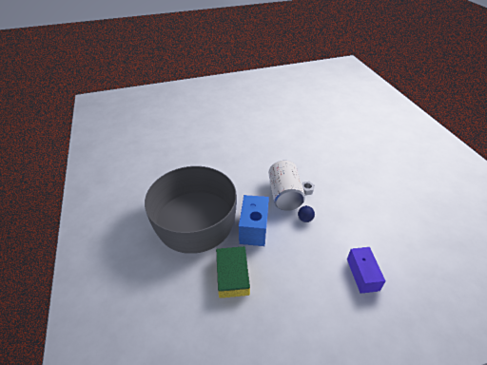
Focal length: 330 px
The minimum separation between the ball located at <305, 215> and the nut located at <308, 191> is 2.3 inches.
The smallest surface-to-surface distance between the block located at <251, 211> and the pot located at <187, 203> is 0.5 inches.
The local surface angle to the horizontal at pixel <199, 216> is 0 deg.
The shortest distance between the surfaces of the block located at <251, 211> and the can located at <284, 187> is 0.7 inches.
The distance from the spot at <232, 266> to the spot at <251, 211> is 5.0 inches.
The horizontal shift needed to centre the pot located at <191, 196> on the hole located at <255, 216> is 5.7 inches.
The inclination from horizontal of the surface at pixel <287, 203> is 90 deg.
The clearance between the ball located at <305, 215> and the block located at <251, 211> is 2.8 inches.
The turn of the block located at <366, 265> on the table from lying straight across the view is 83 deg.
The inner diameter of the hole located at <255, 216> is 1.1 inches.
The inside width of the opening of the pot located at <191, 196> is 7.7 inches.
